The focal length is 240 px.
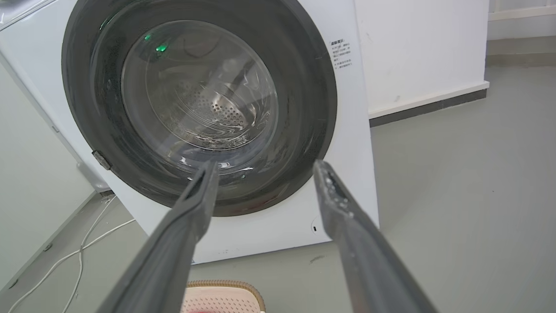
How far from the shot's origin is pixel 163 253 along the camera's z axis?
0.222 feet

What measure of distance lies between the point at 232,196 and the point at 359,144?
0.964 ft

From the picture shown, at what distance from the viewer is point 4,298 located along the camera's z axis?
0.860 meters

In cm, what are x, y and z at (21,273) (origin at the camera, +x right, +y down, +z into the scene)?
(-106.4, 49.0, 87.6)

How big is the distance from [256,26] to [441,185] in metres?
0.737

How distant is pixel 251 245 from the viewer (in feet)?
2.249

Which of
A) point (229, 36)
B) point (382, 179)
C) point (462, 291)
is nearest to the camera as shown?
point (229, 36)

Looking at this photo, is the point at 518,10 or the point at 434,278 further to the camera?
the point at 518,10

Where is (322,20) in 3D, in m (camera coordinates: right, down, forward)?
(0.070, -0.216, 0.381)

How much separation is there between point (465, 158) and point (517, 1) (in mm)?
891

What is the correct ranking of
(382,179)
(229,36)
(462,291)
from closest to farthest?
(229,36) < (462,291) < (382,179)

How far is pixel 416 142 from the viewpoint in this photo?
0.975 metres

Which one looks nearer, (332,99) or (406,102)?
(332,99)

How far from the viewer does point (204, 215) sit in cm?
9.0

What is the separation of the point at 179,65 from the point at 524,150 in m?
1.045

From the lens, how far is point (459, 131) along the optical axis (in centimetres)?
95.7

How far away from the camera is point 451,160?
841 millimetres

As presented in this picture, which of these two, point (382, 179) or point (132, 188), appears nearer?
point (132, 188)

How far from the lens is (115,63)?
402 mm

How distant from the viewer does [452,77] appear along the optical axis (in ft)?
3.322

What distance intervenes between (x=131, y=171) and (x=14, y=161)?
36.79 inches

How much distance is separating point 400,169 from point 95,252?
1.285 meters

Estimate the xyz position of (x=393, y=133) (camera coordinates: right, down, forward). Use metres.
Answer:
(0.500, -0.101, 1.075)
